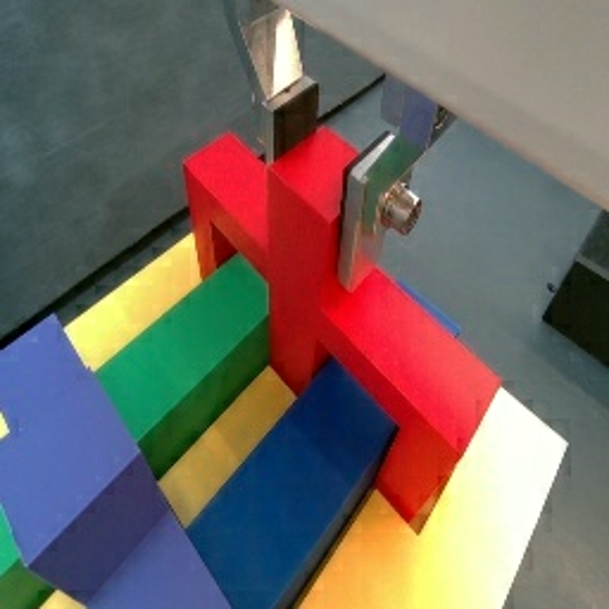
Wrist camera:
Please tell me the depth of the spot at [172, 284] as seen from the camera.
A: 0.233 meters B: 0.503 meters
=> A: 0.233 meters
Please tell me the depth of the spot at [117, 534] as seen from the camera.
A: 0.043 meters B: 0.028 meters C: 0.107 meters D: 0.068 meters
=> C: 0.107 meters
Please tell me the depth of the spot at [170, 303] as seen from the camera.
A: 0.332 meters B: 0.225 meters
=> B: 0.225 meters
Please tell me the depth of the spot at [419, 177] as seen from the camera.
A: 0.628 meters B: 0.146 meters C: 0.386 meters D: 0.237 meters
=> C: 0.386 meters
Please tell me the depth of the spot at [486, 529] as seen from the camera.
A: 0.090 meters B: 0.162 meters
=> B: 0.162 meters
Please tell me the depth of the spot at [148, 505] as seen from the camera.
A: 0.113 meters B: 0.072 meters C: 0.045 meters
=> A: 0.113 meters
